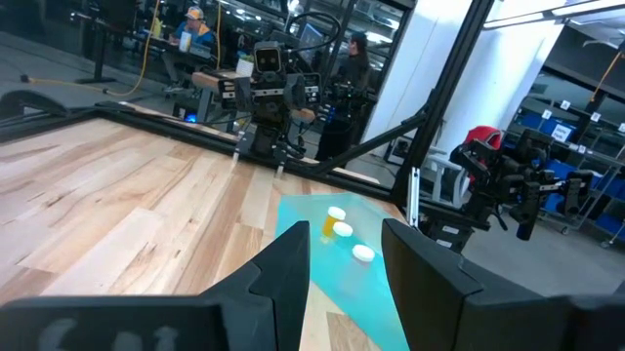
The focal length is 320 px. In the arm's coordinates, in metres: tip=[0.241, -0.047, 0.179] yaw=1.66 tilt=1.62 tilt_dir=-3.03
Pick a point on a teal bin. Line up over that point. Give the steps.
Teal bin: at (340, 278)
Spot straight below the gripper: below the image
Offset right in the image ≈ 0.077 m
Offset up in the image ≈ 0.232 m
Image right, in the arm's axes = (cos(yaw), sin(yaw)) = (cos(1.66), sin(1.66)) = (-0.089, 0.996)
Image up, in the arm's axes = (-sin(yaw), cos(yaw)) = (-0.996, -0.089)
Move = offset right * image right + offset up * image up = 0.077 * (-0.089, 0.996) + 0.232 * (-0.996, -0.089) = (-0.238, 0.056) m
Goal = tip + move = (0.241, -0.047) + (-0.238, 0.056) = (0.003, 0.009) m
Distance to move = sqrt((-0.238)^2 + 0.056^2) = 0.244 m
Lined up to begin with (within 0.02 m)? 0.244 >= 0.02, so no
